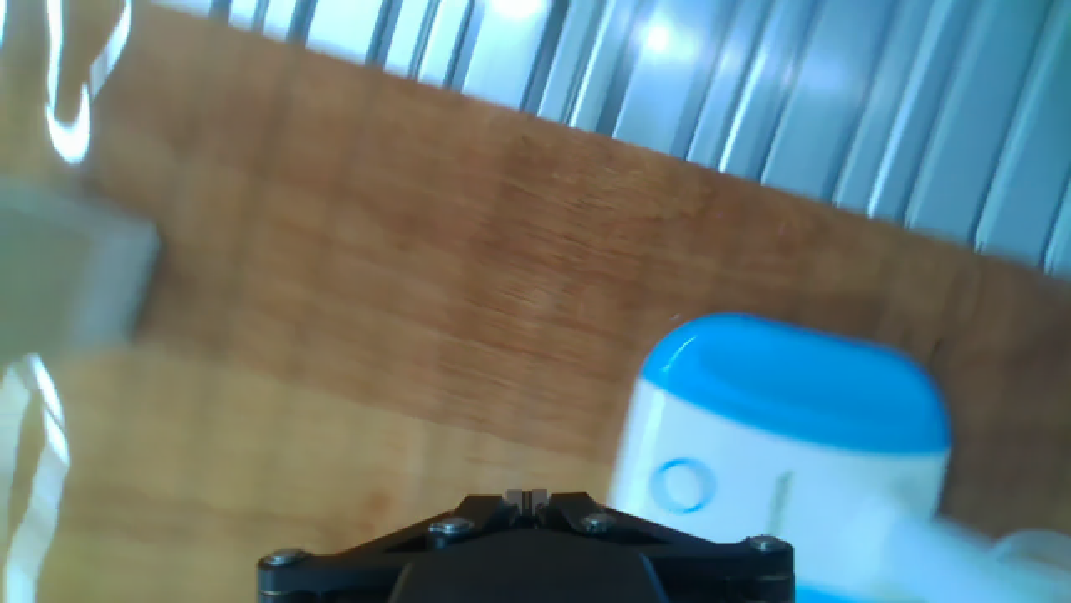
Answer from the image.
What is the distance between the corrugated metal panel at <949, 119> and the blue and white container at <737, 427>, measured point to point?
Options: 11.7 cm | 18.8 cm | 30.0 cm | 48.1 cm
18.8 cm

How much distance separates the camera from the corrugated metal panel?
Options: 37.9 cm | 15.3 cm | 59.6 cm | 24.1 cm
37.9 cm

